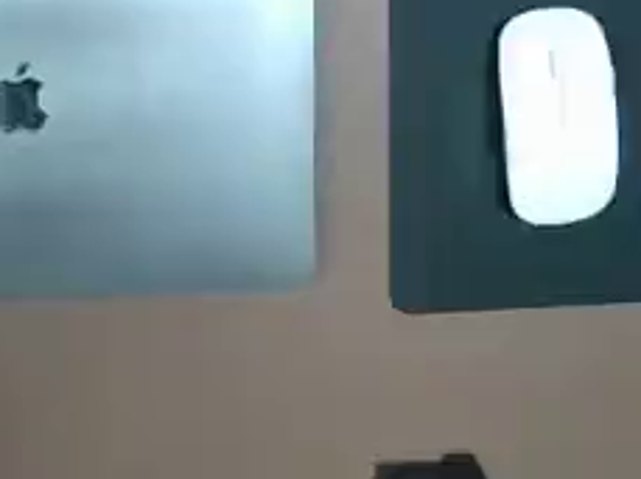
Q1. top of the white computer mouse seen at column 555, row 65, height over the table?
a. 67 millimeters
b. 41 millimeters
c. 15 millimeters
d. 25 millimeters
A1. d

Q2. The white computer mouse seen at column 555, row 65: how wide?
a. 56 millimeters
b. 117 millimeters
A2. a

